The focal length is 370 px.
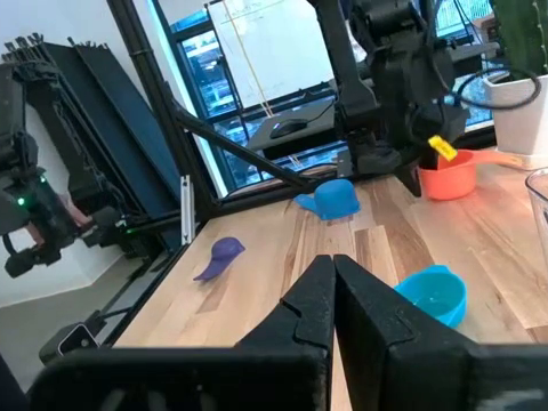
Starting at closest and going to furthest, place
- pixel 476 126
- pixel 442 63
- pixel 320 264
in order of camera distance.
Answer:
pixel 320 264, pixel 442 63, pixel 476 126

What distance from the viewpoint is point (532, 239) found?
385 millimetres

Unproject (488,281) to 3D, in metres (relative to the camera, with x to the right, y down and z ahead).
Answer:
(0.211, 0.075, 0.350)

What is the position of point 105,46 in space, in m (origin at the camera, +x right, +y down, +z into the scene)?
(-1.290, -1.227, 2.934)

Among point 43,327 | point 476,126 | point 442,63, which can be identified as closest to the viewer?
point 442,63

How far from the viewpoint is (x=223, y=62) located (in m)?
3.297

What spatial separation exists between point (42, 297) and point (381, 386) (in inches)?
140.10

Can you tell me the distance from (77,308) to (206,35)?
2.385m

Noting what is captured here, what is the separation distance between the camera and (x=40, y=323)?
2589 mm

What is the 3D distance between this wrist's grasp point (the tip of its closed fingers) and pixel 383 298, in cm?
3.5

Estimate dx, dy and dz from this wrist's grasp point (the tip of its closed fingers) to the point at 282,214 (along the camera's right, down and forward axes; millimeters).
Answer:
(0, -3, 601)

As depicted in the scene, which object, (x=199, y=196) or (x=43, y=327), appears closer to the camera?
(x=199, y=196)

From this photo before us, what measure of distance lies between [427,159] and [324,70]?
2.792 meters

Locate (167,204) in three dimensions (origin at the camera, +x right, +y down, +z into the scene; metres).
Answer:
(-0.810, -0.004, 2.899)

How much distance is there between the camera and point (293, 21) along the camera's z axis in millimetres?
2995

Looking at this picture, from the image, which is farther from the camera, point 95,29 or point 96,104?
point 95,29

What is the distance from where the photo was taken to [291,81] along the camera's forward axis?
10.474ft

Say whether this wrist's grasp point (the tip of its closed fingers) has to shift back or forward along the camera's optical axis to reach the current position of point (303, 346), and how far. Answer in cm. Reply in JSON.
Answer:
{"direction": "back", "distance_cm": 5.1}

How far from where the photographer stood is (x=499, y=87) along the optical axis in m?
0.515

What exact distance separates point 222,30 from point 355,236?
3.080m

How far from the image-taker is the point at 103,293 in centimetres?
270.8

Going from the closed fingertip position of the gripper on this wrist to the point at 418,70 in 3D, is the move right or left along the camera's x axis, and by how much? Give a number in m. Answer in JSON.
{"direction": "right", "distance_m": 0.147}

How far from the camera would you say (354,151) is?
72.1cm

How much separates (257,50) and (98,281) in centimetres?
226.5

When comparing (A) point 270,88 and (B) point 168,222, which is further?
(A) point 270,88

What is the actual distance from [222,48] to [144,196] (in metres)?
1.469

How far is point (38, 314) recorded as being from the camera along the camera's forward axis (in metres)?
2.743
